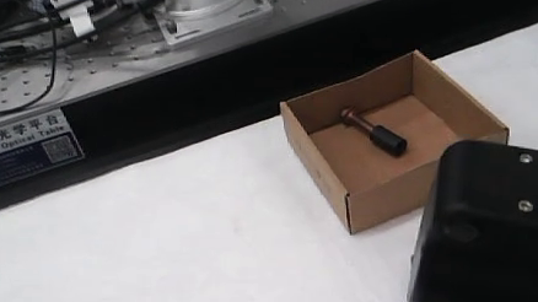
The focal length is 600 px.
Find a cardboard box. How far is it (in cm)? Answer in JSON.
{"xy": [405, 95], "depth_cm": 62.3}
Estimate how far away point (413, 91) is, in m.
0.619
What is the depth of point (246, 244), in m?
0.527
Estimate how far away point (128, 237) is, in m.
0.559
